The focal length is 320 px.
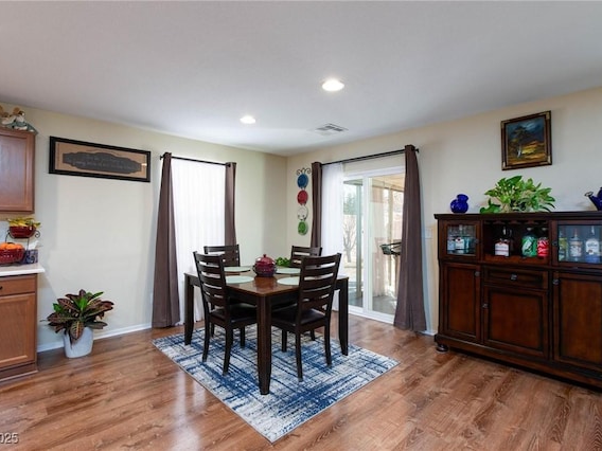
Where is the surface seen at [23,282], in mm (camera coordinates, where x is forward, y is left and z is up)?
(2644, 2291, -469)

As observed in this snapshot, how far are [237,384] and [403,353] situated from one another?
1.65m

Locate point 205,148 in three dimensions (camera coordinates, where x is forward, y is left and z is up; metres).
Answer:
(4.42, 1.32, 1.05)

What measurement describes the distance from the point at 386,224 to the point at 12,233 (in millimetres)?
4054

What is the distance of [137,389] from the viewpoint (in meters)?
2.48

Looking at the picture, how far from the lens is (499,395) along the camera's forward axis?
2433 mm

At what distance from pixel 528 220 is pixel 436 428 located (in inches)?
73.2

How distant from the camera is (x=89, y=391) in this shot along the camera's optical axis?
245 cm

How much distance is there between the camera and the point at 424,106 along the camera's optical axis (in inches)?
124

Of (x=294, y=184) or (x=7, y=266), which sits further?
(x=294, y=184)

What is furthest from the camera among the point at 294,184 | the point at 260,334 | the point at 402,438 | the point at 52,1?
the point at 294,184

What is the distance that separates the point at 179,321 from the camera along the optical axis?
4039 mm

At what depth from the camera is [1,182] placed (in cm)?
277

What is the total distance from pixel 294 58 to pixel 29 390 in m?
3.16

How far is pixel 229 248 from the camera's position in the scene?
3975 mm

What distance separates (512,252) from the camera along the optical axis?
306 centimetres

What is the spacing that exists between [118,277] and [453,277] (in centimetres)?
364

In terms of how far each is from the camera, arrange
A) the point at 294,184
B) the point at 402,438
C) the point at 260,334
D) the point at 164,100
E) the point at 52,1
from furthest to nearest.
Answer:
the point at 294,184, the point at 164,100, the point at 260,334, the point at 402,438, the point at 52,1

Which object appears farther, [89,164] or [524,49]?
[89,164]

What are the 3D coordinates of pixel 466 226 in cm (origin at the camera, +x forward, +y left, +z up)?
(317, -162, -1)

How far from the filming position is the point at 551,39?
2.01 meters

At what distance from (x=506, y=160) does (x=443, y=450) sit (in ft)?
8.63

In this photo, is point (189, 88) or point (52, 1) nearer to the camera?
point (52, 1)
